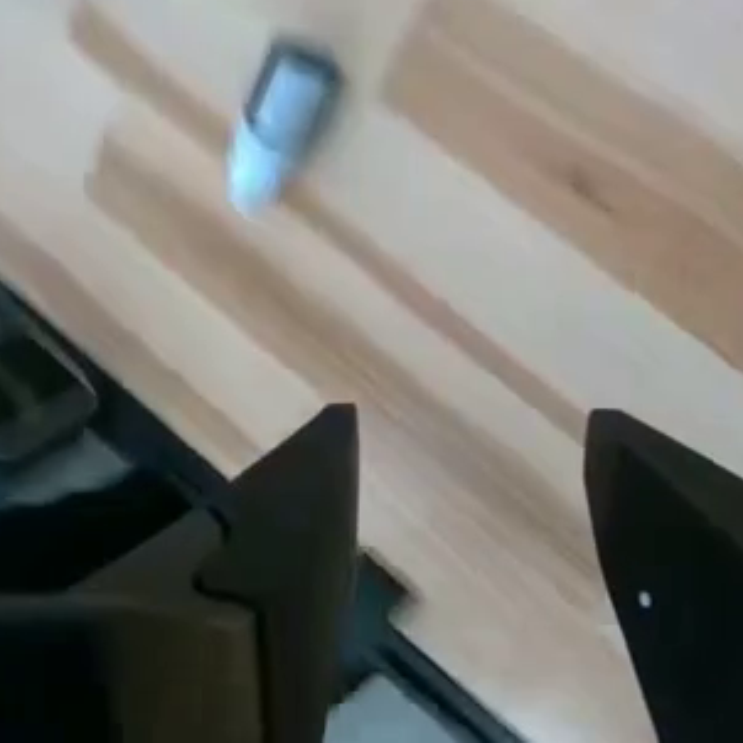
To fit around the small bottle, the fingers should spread 0.02 metres.
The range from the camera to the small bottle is 0.22 metres.
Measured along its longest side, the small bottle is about 0.05 metres.
